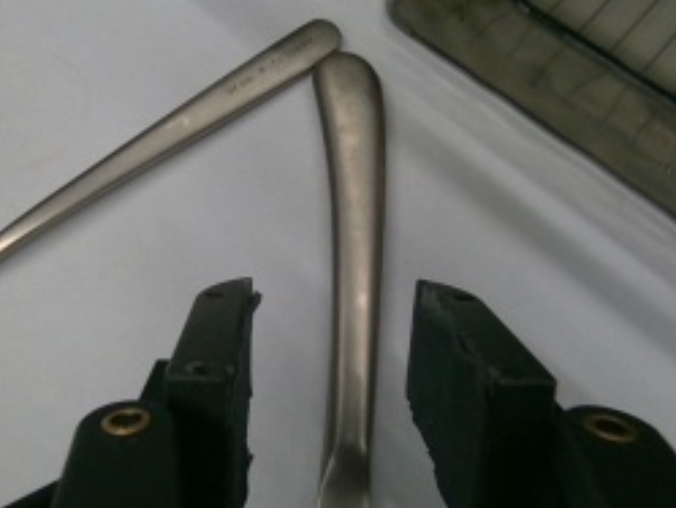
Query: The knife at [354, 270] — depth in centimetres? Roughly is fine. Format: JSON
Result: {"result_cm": 15}
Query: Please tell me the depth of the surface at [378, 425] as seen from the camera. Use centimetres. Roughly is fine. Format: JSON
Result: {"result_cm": 14}
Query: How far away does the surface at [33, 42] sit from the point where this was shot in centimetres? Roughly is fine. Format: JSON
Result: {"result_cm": 17}
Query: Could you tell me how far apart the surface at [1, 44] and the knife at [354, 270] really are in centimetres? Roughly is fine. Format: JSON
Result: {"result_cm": 13}
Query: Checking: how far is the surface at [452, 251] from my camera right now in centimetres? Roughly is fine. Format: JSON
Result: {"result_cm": 15}
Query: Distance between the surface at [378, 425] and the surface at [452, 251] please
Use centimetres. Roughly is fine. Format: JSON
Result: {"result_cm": 5}
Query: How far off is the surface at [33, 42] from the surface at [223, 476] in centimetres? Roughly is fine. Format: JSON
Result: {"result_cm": 15}
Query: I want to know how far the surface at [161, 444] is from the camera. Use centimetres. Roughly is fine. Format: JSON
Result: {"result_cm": 6}
